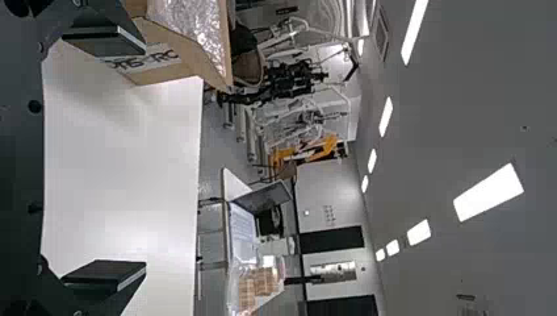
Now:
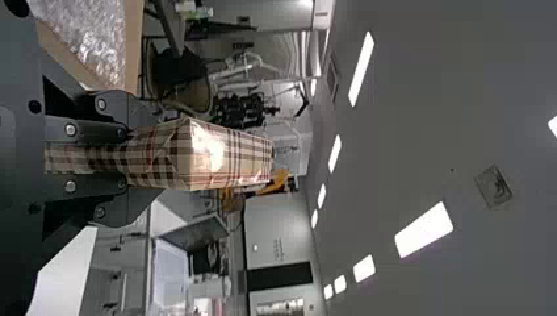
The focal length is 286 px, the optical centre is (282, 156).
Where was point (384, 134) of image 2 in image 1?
[442, 93]
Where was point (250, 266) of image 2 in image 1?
[302, 230]
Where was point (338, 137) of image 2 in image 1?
[389, 100]
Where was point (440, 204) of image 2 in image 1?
[509, 166]
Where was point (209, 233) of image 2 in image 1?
[272, 198]
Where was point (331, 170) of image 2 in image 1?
[382, 134]
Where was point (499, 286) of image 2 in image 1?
out of view
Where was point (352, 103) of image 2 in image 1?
[405, 61]
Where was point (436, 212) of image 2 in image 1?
[503, 175]
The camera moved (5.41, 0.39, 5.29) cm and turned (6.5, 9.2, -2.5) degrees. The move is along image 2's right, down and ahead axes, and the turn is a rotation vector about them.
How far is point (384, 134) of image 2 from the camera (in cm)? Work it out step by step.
In image 1: (442, 93)
Lens distortion: small
With the camera's turn undone = (442, 93) rotated by (-6.5, -9.2, 2.5) degrees = (386, 135)
Disparity in x = 386 - 384 = 2 px, too small to triangulate
Depth ≈ 369.0 cm
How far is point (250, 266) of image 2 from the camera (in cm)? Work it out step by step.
In image 1: (302, 230)
Lens distortion: small
With the camera's turn undone = (302, 230) rotated by (-6.5, -9.2, 2.5) degrees = (252, 266)
Disparity in x = 252 - 250 = 2 px, too small to triangulate
Depth ≈ 1003.7 cm
